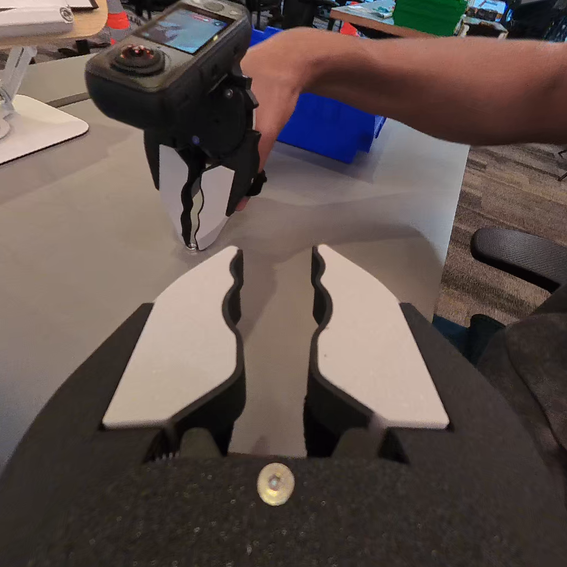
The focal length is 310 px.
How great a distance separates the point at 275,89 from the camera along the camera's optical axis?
0.790ft

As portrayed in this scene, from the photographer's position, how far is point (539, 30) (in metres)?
2.838

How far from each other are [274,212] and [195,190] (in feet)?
0.316

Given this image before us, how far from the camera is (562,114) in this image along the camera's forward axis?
0.280 meters

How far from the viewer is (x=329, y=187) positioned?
15.88 inches

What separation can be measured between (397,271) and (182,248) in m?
0.218

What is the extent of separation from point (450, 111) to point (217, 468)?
34.2 centimetres

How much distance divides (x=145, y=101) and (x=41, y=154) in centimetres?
33.1

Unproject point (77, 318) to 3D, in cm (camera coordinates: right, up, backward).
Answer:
(-15.9, -2.5, -23.3)

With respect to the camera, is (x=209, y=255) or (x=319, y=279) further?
(x=209, y=255)

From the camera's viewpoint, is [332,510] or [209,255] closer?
[332,510]

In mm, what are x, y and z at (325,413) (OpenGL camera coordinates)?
(10, -31, -75)

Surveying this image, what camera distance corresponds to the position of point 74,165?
1.166ft

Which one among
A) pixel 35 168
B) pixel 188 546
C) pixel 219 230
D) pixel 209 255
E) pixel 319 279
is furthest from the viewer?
pixel 35 168

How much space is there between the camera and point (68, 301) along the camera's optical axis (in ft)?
0.790

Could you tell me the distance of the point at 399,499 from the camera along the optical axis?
0.049 m

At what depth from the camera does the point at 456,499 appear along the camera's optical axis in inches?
1.93

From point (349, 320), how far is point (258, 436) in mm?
147

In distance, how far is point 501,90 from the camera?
0.890 ft

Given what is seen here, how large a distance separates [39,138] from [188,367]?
1.521 feet

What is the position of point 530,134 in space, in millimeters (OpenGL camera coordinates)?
(247, 151, -304)

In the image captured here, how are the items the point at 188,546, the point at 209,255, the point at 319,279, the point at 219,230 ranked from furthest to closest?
the point at 209,255 → the point at 219,230 → the point at 319,279 → the point at 188,546
